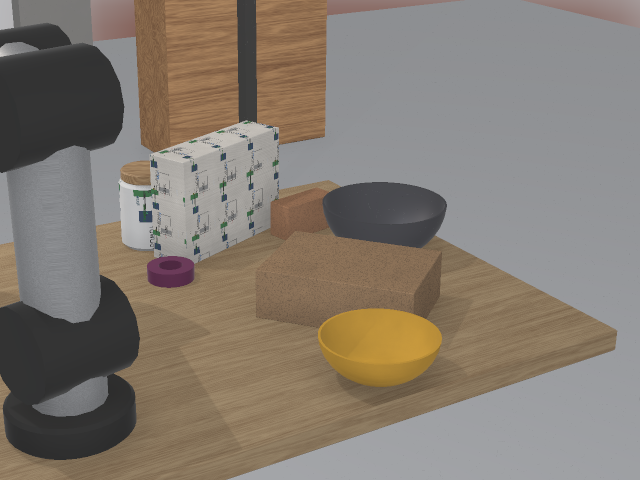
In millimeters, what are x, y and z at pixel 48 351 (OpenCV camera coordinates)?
(-257, 105, 1083)

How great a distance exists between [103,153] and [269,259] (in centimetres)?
303.6

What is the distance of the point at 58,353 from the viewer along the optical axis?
109.0 cm

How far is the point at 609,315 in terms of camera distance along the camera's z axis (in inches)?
121.71

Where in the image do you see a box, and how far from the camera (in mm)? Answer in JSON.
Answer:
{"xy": [214, 190], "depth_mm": 1588}

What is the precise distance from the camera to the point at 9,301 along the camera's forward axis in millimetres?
1470

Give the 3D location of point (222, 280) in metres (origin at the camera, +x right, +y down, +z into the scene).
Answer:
(-0.131, 0.054, 1.539)

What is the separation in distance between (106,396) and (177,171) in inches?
17.23

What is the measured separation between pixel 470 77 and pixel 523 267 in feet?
7.611

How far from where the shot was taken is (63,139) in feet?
3.399

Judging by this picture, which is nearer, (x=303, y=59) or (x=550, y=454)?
(x=550, y=454)

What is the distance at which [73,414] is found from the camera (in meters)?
1.142

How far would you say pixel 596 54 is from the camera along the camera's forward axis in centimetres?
603.4

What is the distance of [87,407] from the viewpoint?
114.7 centimetres

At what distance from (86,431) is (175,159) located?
507mm

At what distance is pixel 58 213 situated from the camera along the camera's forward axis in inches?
41.95

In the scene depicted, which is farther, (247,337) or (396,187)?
(396,187)
